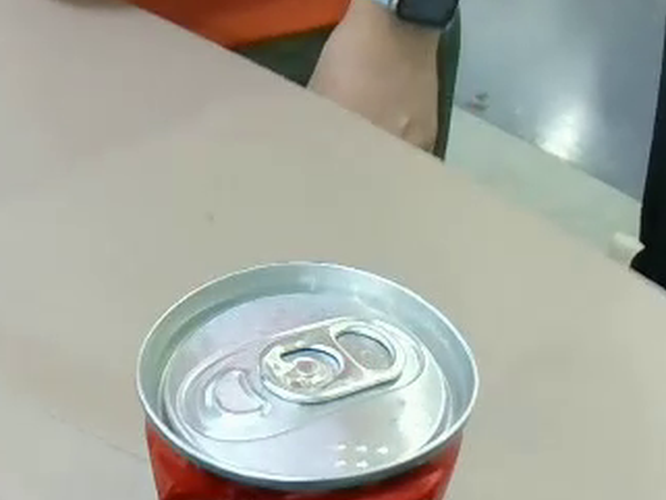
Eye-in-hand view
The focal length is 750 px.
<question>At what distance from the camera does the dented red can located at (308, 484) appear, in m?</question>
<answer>Approximately 0.095 m.</answer>
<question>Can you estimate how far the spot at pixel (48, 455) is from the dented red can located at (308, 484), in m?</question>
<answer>0.183 m or so.</answer>
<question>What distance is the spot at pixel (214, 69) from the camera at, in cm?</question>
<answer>About 40.2 cm.</answer>
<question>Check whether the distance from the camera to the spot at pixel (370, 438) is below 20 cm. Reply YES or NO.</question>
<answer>YES</answer>
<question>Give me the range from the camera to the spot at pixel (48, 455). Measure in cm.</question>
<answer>About 24.5 cm.</answer>
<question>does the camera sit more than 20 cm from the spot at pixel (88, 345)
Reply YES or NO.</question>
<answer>YES</answer>
